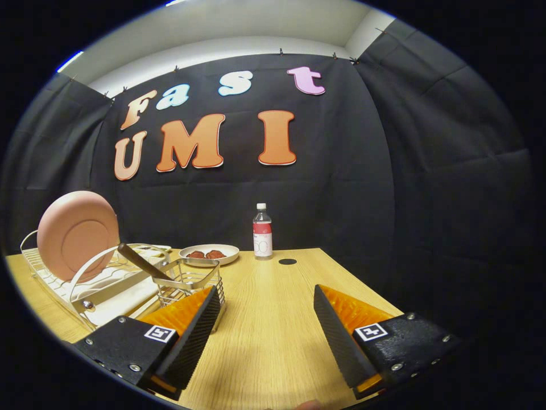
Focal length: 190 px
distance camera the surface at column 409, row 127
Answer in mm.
596 mm
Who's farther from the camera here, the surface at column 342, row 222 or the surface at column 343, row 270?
The surface at column 342, row 222
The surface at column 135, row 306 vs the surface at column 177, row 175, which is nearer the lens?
The surface at column 135, row 306
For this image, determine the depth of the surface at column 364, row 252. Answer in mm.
743 mm
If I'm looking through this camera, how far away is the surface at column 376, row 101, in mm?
747 mm
